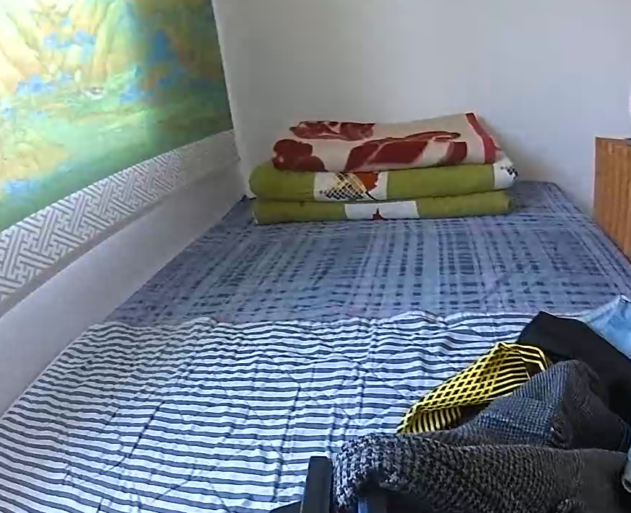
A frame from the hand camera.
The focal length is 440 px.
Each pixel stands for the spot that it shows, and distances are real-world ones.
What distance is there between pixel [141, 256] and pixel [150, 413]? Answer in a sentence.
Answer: Pixel [141, 256] and pixel [150, 413] sit about 75.6 cm from each other.
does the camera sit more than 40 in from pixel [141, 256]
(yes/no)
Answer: Yes.
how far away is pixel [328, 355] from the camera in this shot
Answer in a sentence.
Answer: The depth of pixel [328, 355] is 75.8 cm.
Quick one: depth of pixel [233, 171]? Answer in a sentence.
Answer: Pixel [233, 171] appears at a camera distance of 203.7 cm.
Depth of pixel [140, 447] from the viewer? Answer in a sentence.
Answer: The camera sees pixel [140, 447] at a depth of 61.5 cm.
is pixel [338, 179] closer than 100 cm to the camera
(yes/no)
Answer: No.
